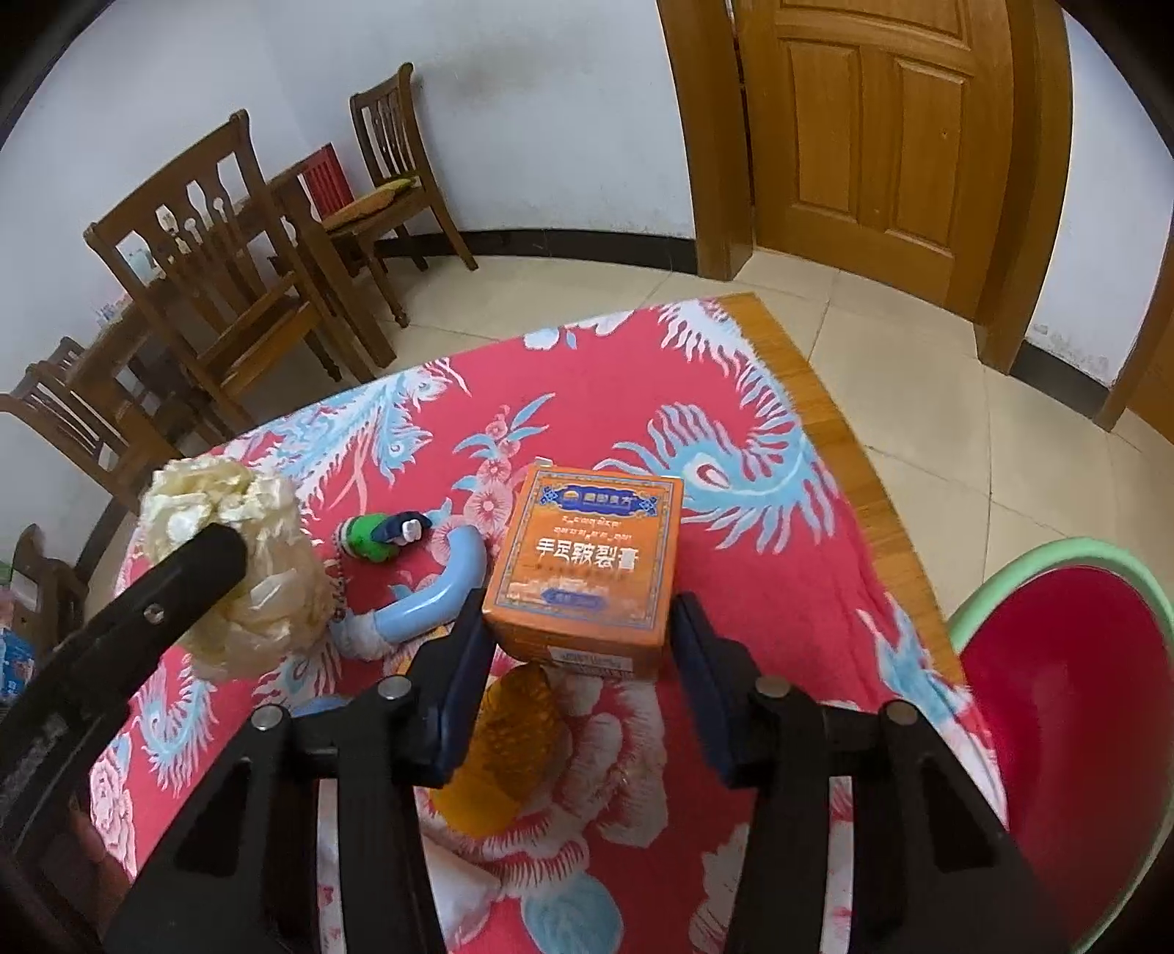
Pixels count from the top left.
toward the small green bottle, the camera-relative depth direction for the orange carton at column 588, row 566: farther
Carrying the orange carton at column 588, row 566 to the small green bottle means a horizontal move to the left in the frame.
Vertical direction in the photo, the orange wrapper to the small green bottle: up.
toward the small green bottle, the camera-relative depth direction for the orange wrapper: farther
